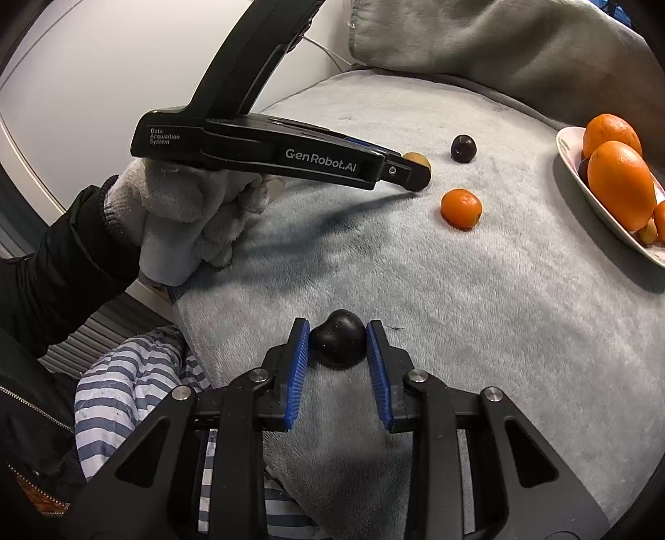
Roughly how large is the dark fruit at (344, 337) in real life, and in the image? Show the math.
Physical span ~ 2.8 cm
Opposite edges: (318, 361), (362, 322)
Span in the image = sqrt((362 - 318)**2 + (361 - 322)**2) = 59 px
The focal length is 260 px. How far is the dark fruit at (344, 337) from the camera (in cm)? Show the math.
Distance = focal length * physical span / span in the image = 260 * 2.8 / 59 = 12.3 cm
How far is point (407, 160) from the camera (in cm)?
15.5
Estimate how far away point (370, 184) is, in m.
0.117
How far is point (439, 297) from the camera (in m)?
0.128
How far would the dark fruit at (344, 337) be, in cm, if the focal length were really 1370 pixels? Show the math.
Distance = focal length * physical span / span in the image = 1370 * 2.8 / 59 = 65.0 cm
